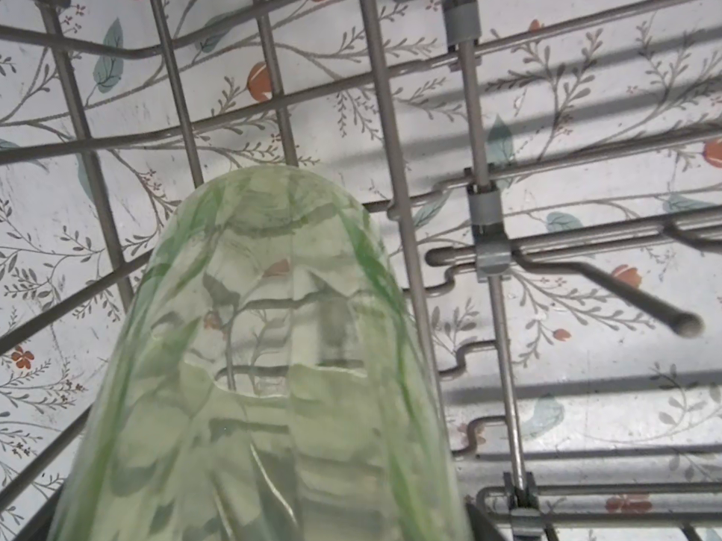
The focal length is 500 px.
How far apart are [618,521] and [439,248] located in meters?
0.120

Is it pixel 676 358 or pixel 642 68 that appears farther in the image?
pixel 676 358

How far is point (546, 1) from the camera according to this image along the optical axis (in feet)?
0.649

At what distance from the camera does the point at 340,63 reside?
0.208 m

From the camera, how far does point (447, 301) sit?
23.2cm

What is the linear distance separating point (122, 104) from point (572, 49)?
0.189 m

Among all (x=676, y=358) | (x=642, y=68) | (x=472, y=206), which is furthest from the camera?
(x=676, y=358)

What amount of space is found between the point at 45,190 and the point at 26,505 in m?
0.191

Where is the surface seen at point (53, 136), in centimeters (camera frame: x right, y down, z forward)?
(-15.4, -6.3, 22.4)

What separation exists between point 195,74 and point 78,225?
0.318ft

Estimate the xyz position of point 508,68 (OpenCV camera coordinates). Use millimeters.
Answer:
(54, -73, 205)

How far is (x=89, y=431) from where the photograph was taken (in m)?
0.086

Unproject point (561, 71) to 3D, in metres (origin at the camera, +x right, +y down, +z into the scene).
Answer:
(0.072, -0.071, 0.204)

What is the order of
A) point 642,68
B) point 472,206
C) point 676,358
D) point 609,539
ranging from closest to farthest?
point 472,206 → point 642,68 → point 676,358 → point 609,539

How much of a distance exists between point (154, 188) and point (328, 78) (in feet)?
0.314

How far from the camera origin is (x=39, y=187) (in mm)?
232

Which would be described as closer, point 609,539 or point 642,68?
point 642,68

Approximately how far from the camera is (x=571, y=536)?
0.258m

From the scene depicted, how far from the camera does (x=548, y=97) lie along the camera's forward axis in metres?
0.207

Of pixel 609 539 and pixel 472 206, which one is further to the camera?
pixel 609 539

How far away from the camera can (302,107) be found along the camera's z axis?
0.703ft

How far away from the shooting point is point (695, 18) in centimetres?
19.8

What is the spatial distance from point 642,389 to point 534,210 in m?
0.083
